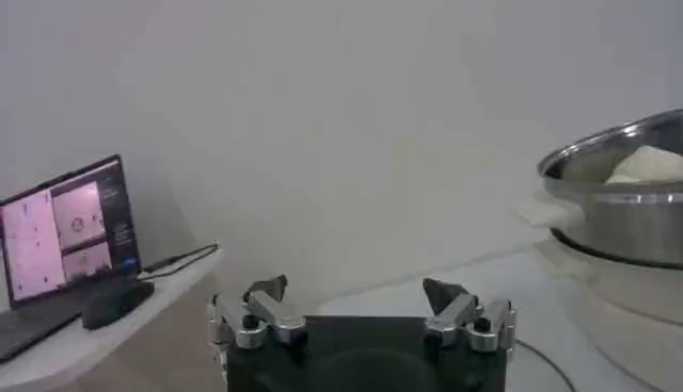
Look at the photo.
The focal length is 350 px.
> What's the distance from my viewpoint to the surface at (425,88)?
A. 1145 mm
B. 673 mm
B
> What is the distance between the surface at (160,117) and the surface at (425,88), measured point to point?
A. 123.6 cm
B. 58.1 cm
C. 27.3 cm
B
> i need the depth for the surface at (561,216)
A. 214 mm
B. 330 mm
B
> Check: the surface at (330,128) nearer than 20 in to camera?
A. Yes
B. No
B
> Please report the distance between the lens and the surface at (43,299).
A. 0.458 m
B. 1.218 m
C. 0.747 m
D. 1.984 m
C
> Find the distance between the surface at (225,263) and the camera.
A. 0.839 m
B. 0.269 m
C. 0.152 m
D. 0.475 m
A
